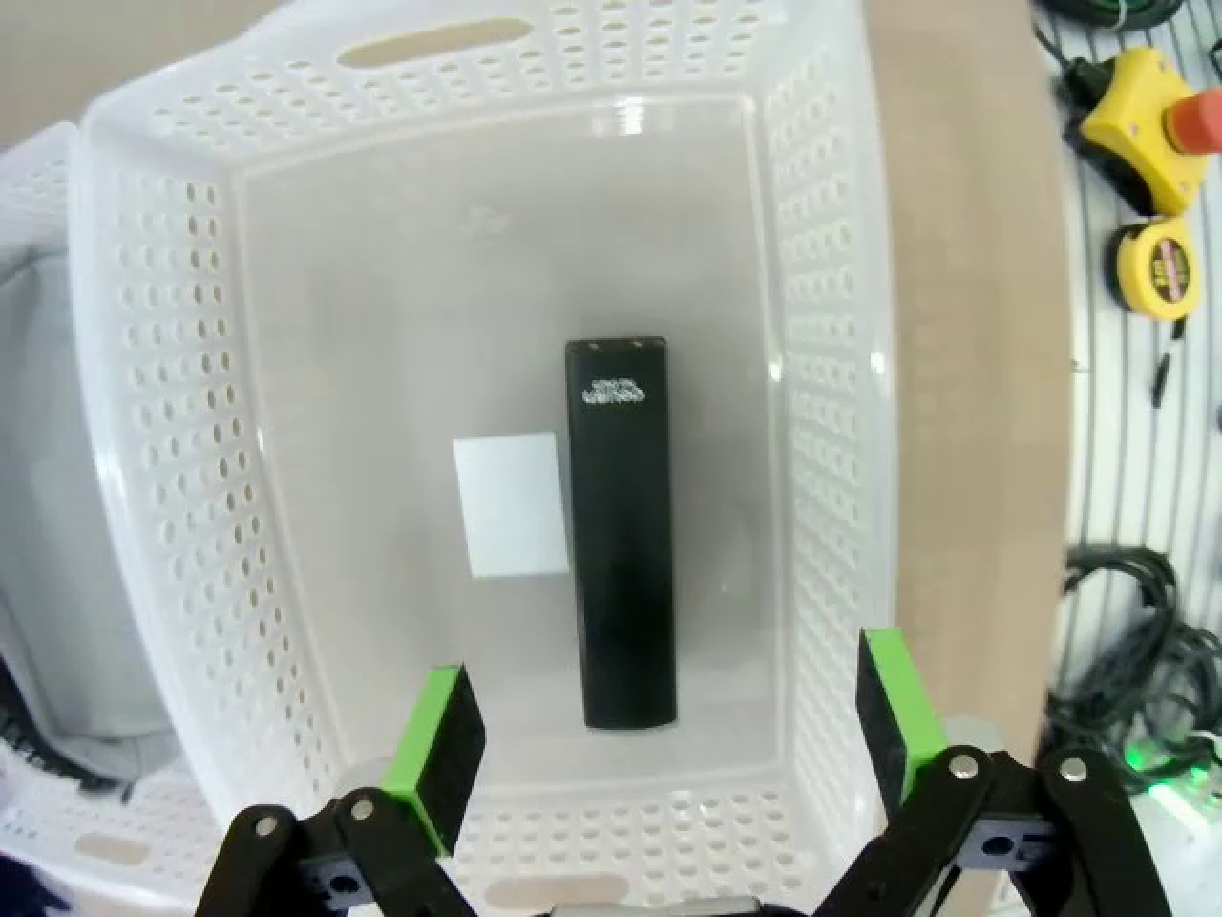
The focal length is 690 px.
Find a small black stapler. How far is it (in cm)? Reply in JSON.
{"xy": [621, 533], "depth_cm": 19.2}
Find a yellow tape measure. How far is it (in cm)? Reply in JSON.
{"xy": [1169, 268], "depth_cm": 30.2}
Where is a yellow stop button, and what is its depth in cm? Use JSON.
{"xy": [1146, 125], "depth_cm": 27.0}
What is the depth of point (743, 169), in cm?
20.9
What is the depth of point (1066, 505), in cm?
23.9
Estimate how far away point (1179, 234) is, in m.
0.296
